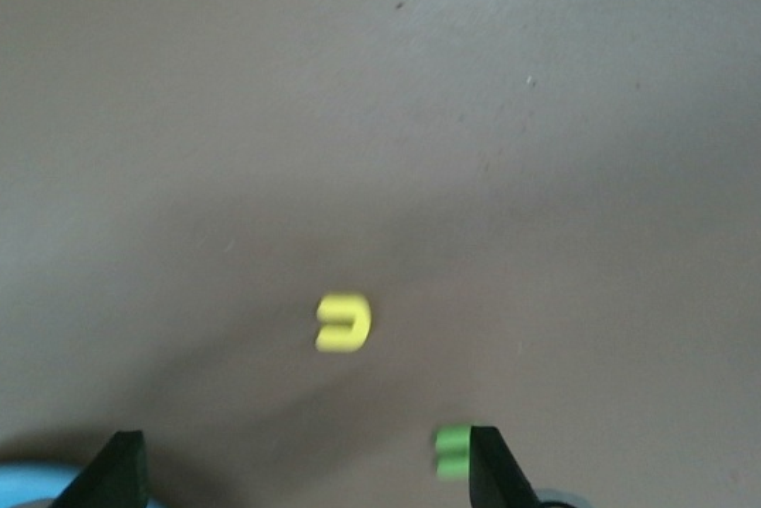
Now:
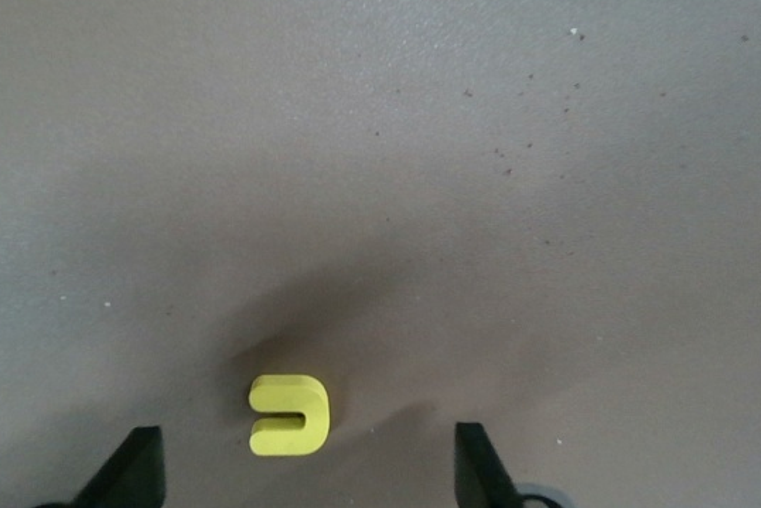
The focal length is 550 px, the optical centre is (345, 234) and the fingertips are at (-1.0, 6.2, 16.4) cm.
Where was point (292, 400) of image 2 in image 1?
[345, 314]
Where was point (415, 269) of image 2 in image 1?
[425, 229]
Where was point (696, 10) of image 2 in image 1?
[607, 69]
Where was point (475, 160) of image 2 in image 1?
[465, 159]
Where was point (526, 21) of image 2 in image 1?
[499, 73]
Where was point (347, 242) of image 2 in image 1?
[381, 212]
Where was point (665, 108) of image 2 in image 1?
[588, 129]
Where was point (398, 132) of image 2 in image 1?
[416, 141]
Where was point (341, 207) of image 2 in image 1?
[378, 189]
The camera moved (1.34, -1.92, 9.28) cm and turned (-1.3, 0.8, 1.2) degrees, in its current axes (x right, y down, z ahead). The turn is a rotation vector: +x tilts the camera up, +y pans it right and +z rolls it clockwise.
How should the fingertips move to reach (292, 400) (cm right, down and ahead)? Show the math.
In image 1: (345, 314)
Lens distortion: small
With the camera's turn undone = (345, 314) rotated by (1.3, -0.8, -1.2) degrees = (339, 301)
Parallax in y = 301 - 400 = -99 px
Pixels from centre = 301 - 234 = 67 px
Depth = (focal length * move down - pixels from centre * move ahead) / parallax = (550 * (-1.92) - 67 * 9.28) / (-99) = (-1056 - 621.76) / (-99) = -1677.76 / (-99) = 16.9 cm
Right of the camera = (x - centre x) * depth / focal length = (292 - 345) * 16.9 / 550 = -1.6 cm
Down from the camera = (y - centre y) * depth / focal length = (400 - 234) * 16.9 / 550 = 5.1 cm
From the fingertips = (right, down, depth) - fingertips = (-1.6, 5.1, 16.9) - (-1.0, 6.2, 16.4) = (-0.6, -1.1, 0.5) cm
Between the fingers? maybe
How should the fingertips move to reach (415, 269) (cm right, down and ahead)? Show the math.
In image 1: (425, 229)
Lens distortion: small
With the camera's turn undone = (425, 229) rotated by (1.3, -0.8, -1.2) degrees = (417, 215)
Parallax in y = 215 - 269 = -54 px
Pixels from centre = 215 - 234 = -19 px
Depth = (focal length * move down - pixels from centre * move ahead) / parallax = (550 * (-1.92) - (-19) * 9.28) / (-54) = (-1056 - (-176.32)) / (-54) = -879.68 / (-54) = 16.3 cm
Right of the camera = (x - centre x) * depth / focal length = (415 - 345) * 16.3 / 550 = 2.1 cm
Down from the camera = (y - centre y) * depth / focal length = (269 - 234) * 16.3 / 550 = 1.0 cm
From the fingertips = (right, down, depth) - fingertips = (2.1, 1.0, 16.3) - (-1.0, 6.2, 16.4) = (3.1, -5.2, -0.1) cm
Between the fingers? no
